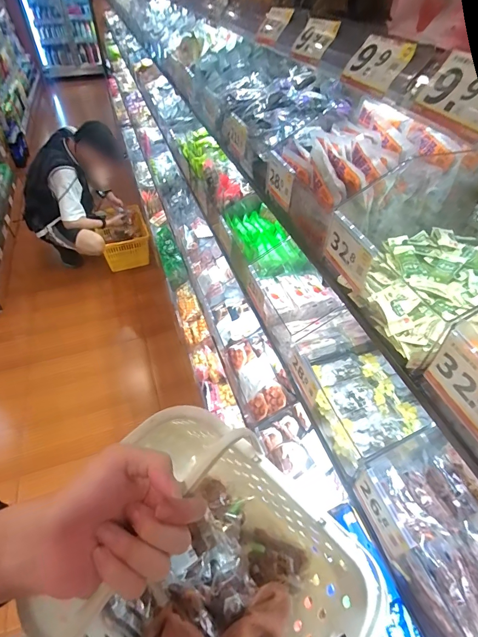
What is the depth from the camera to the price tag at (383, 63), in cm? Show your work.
Edge pixels: (342, 76), (416, 45)
Real size parallel to the image plane ≈ 9.7 cm
Size in pixels = sqrt((416 - 342)^2 + (76 - 45)^2) = 80 px
Focal length ≈ 360 px
Distance from the camera = focal length * real size / size in pixels = 360 * 9.7 / 80 = 43.6 cm
